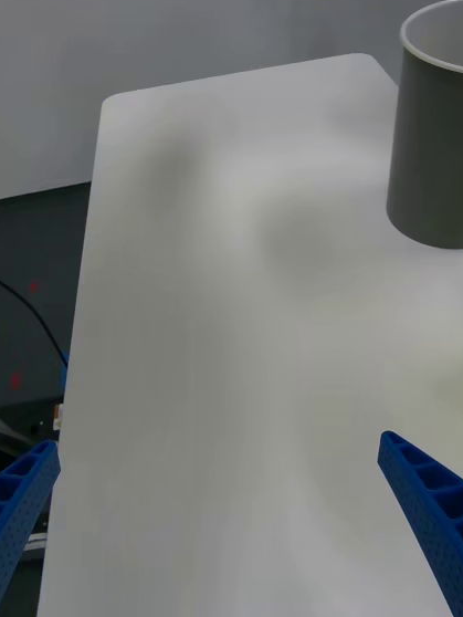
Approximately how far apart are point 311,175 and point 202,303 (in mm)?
302

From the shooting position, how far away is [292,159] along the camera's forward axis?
715 millimetres

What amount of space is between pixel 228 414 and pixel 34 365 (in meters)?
1.227

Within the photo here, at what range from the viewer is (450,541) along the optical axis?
0.112 m

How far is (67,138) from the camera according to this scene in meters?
1.848

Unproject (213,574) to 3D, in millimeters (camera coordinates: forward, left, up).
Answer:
(341, 14, -215)

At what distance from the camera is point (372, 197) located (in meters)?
0.640

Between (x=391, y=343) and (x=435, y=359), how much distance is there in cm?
4.8

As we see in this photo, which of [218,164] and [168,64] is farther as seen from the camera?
[168,64]

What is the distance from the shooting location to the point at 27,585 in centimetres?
96.2

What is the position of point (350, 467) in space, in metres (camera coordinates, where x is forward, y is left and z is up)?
(0.391, -0.108, -0.144)

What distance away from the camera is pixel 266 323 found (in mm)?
500

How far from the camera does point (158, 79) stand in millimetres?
1768

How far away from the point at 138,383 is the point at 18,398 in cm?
111.4

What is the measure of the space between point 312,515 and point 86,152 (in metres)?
1.897

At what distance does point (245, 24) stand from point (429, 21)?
1417mm

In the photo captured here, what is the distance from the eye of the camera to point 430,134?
1.550ft

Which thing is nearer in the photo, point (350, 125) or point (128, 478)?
point (128, 478)

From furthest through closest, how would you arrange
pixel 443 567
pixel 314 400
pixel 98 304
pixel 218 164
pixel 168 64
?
pixel 168 64, pixel 218 164, pixel 98 304, pixel 314 400, pixel 443 567

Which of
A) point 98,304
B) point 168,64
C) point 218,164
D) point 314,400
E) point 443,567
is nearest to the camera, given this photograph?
point 443,567

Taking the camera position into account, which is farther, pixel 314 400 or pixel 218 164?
pixel 218 164

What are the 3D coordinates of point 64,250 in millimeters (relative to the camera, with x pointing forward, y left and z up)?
(1766, 682, 237)

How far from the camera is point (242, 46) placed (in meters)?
1.742
